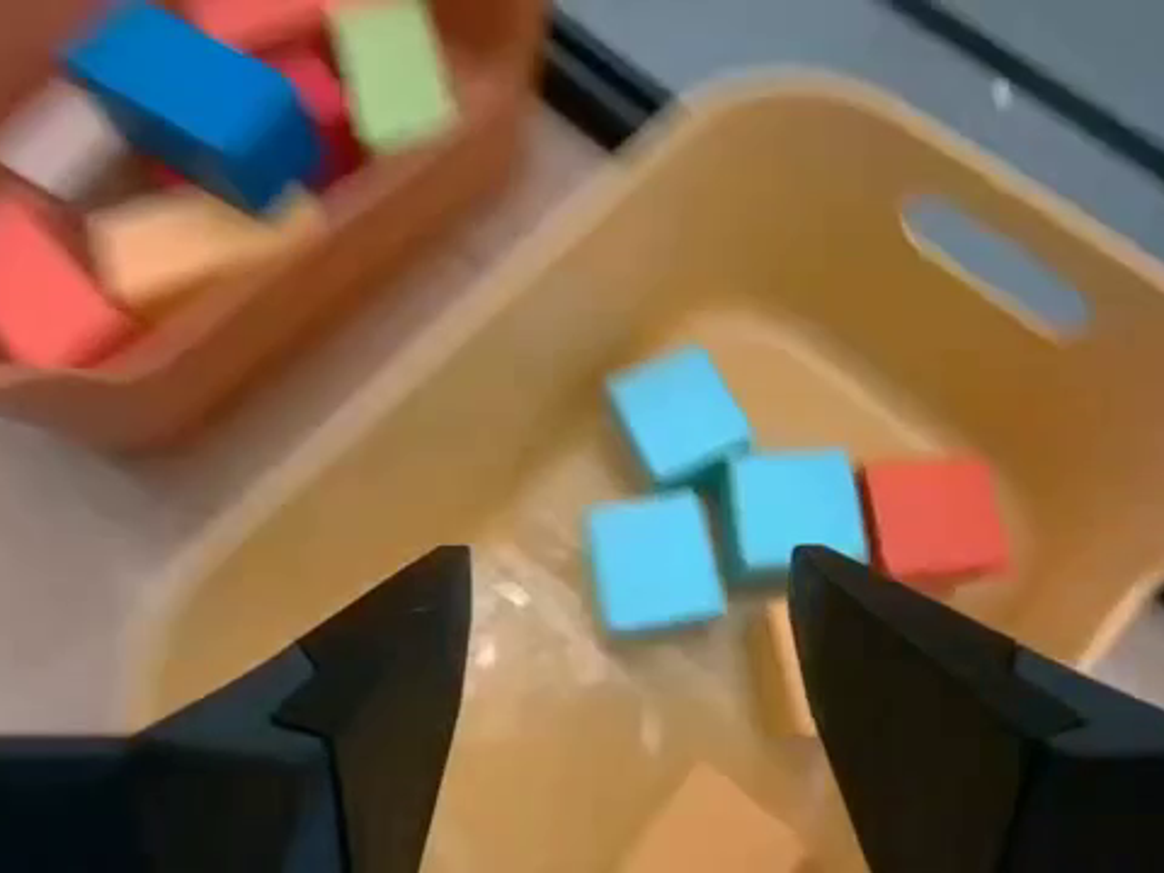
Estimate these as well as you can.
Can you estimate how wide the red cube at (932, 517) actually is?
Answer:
31 mm
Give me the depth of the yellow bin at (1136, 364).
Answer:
165 mm
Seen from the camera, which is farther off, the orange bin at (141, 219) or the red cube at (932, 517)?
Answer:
the orange bin
